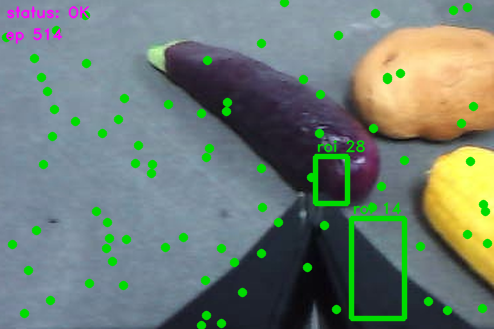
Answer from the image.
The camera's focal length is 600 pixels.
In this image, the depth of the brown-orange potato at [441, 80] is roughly 30.7 cm.
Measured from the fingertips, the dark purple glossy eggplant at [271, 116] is 15.8 cm away.
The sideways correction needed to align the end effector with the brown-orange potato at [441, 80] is 6.6 cm to the right.
